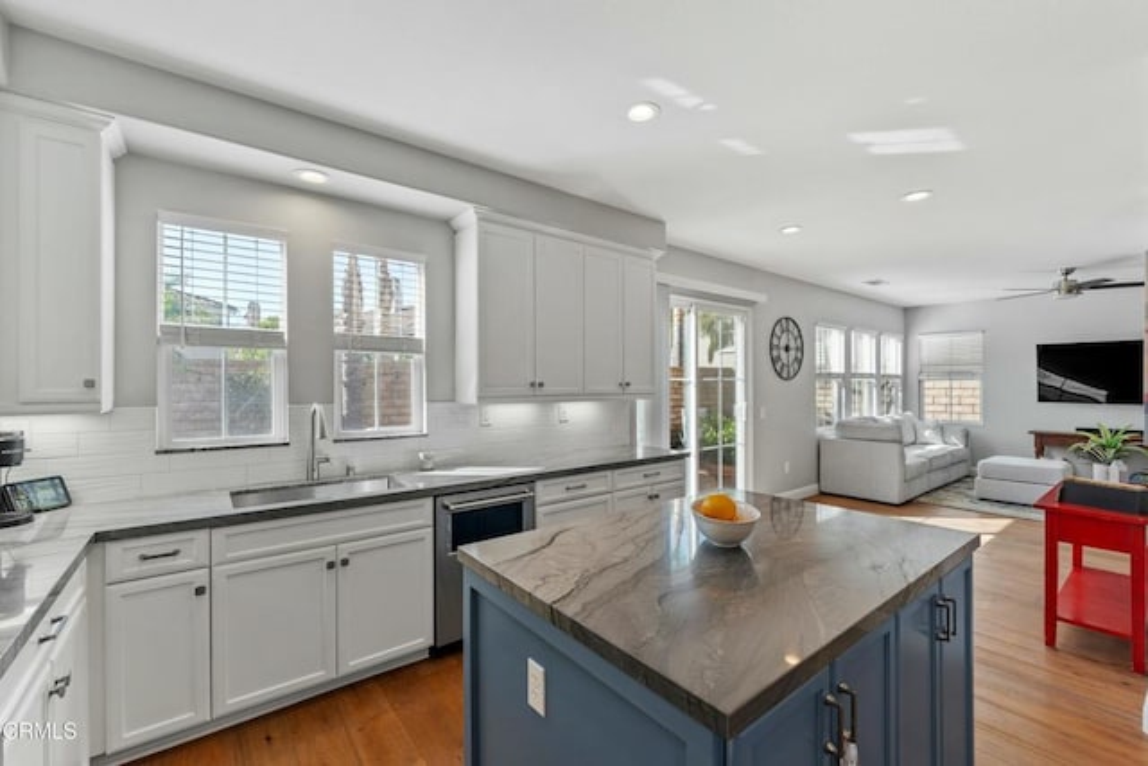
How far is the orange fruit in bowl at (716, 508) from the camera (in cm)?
166.1
